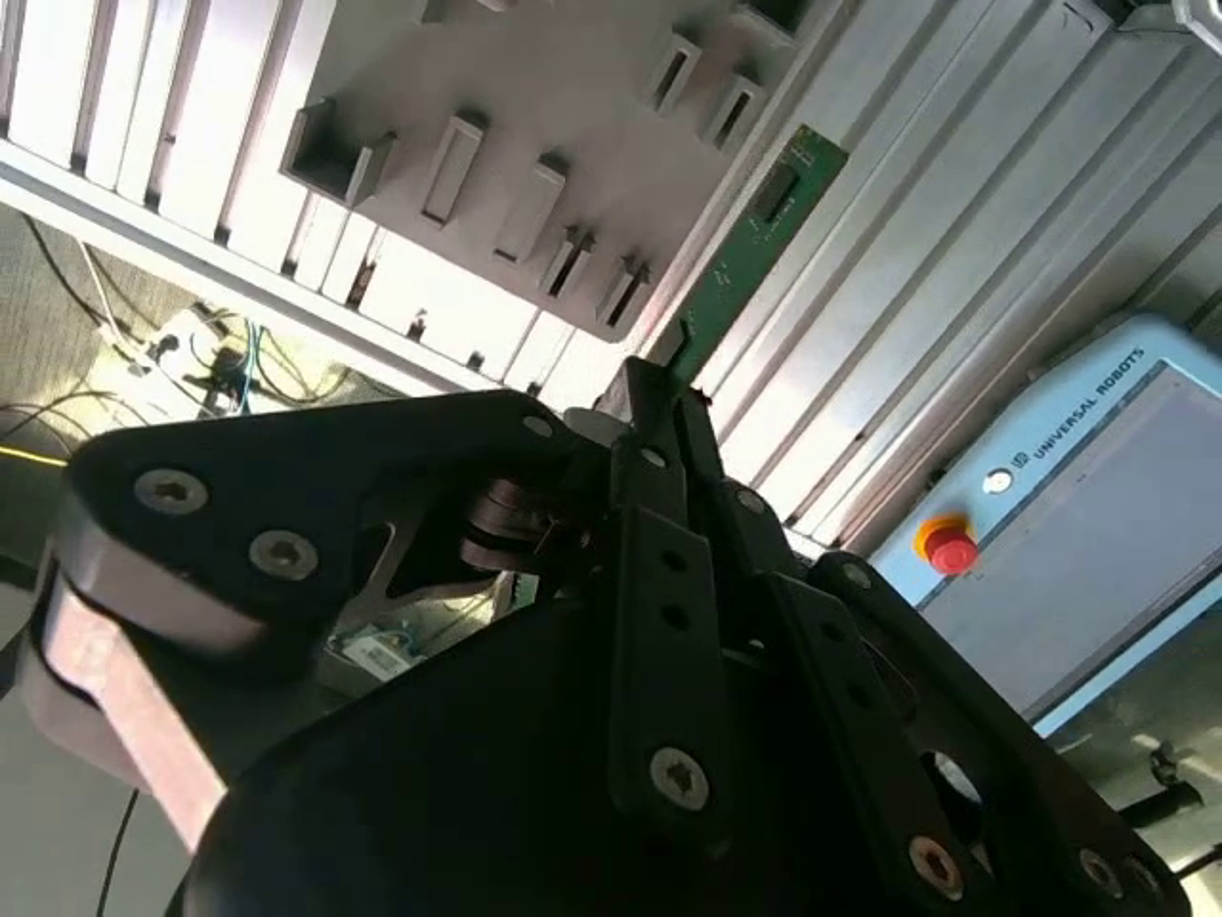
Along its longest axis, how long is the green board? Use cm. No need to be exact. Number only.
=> 6
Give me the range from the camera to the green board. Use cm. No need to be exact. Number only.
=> 16
